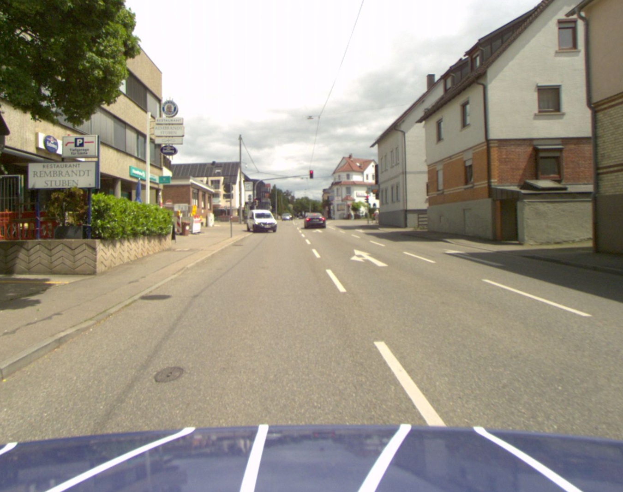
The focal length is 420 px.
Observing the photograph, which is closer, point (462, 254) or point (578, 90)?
point (462, 254)

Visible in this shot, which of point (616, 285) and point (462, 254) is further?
point (462, 254)

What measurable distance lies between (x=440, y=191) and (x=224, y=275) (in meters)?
18.5

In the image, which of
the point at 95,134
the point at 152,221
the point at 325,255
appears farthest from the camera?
the point at 95,134

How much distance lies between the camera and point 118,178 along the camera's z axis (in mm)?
19691

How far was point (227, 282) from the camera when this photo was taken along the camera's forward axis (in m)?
9.86

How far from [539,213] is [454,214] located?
7082mm

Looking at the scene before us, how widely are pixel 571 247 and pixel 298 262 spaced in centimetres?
995

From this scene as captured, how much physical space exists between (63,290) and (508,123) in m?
19.0

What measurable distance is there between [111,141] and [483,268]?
17004 millimetres

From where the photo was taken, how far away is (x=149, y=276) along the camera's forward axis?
1053 cm

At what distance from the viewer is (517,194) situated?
17864 millimetres

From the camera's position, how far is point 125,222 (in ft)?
37.4

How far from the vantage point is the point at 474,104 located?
2122 centimetres

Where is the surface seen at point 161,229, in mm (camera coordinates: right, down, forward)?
(-5496, -620, 14634)

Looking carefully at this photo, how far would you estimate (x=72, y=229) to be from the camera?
1005 centimetres

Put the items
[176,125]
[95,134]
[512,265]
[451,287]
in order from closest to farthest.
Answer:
1. [451,287]
2. [512,265]
3. [176,125]
4. [95,134]

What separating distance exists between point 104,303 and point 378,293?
16.9 ft

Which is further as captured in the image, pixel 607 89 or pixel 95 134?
pixel 95 134

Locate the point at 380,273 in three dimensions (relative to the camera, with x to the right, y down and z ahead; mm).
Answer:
(1620, 636, 10810)

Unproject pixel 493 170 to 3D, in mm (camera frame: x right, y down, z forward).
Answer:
(8019, -3456, 19812)

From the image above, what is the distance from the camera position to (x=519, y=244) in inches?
700

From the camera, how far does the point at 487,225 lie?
2046cm
